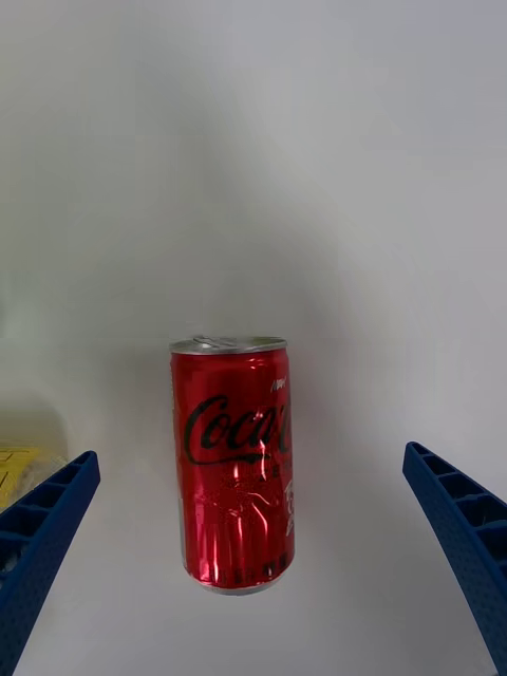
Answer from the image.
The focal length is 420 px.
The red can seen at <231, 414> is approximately 49 mm in width.
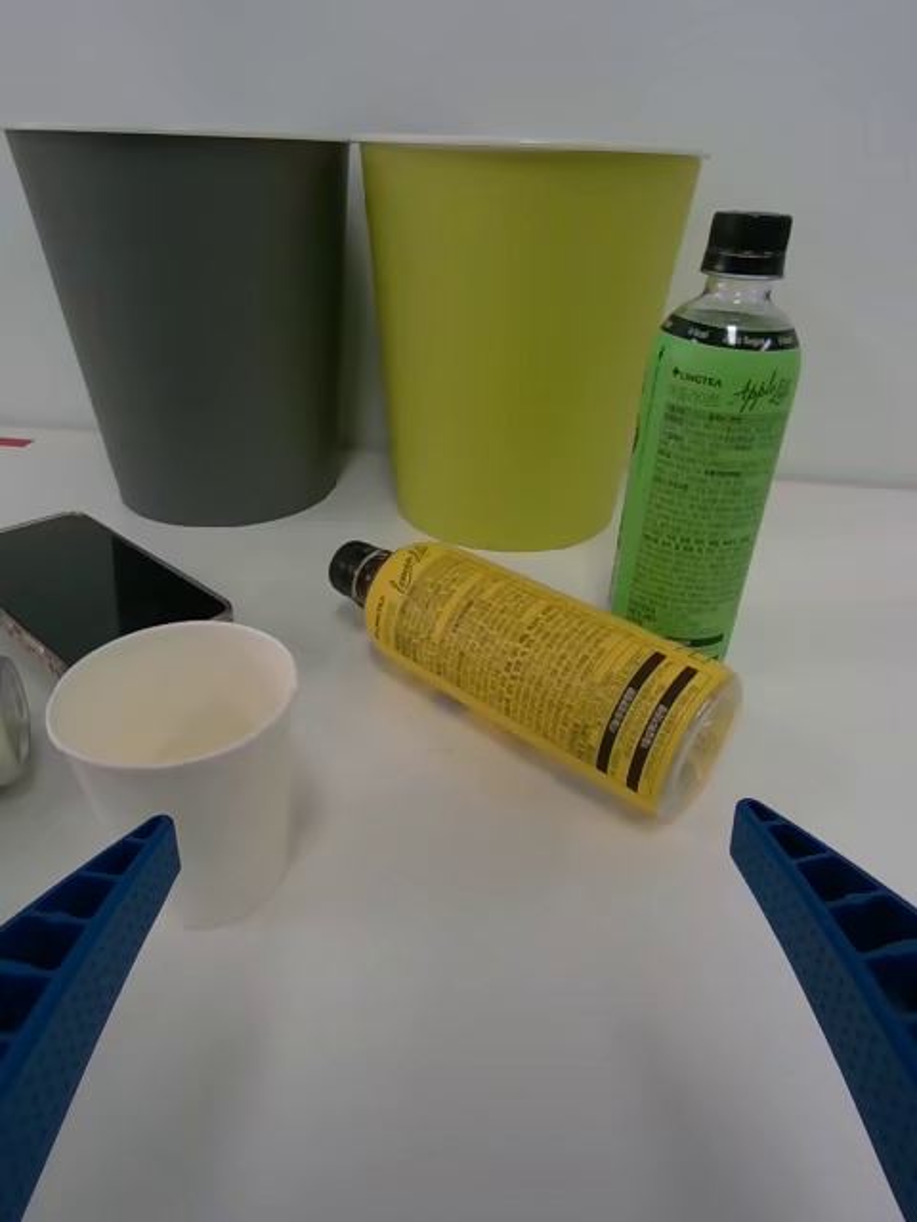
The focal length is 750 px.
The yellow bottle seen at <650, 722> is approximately 59 mm in width.
